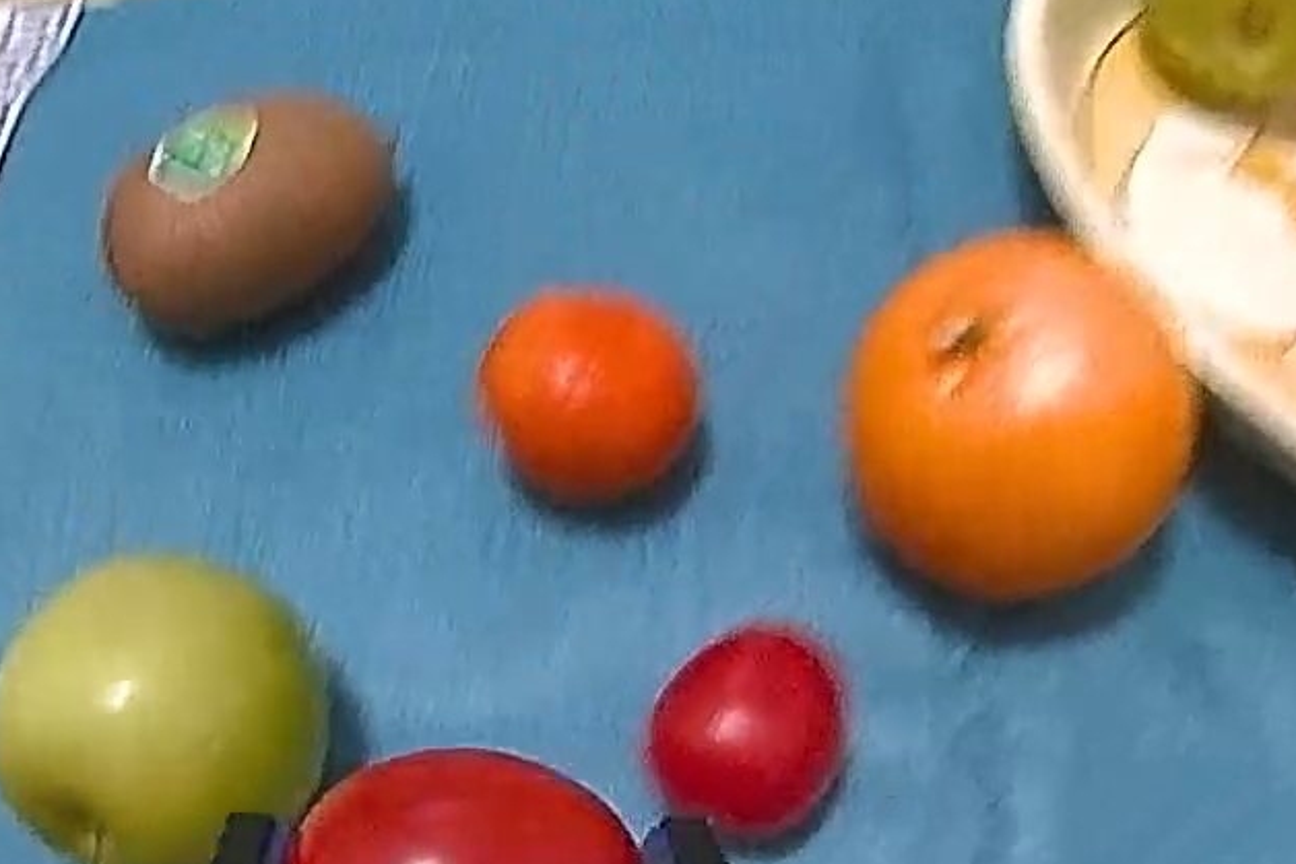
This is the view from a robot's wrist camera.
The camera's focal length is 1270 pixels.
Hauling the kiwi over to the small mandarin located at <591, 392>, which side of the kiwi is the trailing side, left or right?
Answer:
left
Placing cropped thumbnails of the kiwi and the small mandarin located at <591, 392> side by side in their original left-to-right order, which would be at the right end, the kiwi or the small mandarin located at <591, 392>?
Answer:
the small mandarin
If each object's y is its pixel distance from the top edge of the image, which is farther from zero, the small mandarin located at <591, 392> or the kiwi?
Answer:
the small mandarin
